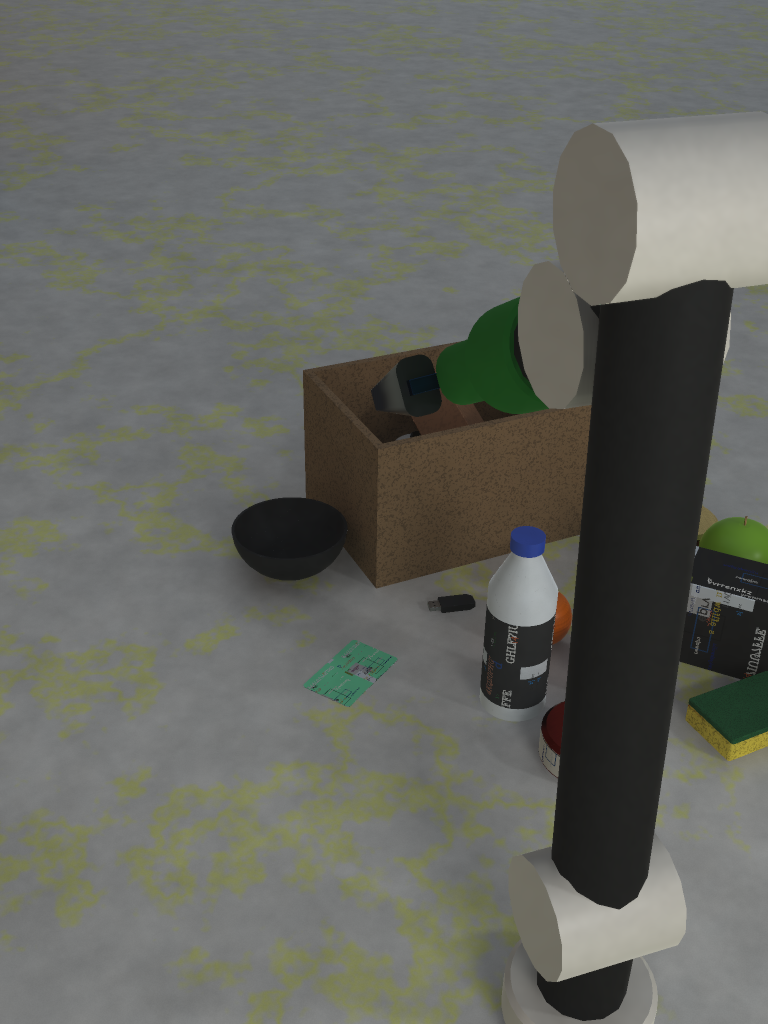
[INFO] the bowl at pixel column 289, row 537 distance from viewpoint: 1.3 metres
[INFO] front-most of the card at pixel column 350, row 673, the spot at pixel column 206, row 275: The card at pixel column 350, row 673
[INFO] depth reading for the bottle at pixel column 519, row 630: 1.0 metres
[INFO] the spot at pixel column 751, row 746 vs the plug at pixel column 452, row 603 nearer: The spot at pixel column 751, row 746
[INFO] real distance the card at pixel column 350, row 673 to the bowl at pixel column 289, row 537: 0.2 metres
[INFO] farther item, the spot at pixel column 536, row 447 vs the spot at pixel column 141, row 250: The spot at pixel column 141, row 250
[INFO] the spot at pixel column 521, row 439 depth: 1.2 metres
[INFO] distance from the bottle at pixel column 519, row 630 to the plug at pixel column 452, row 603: 0.2 metres
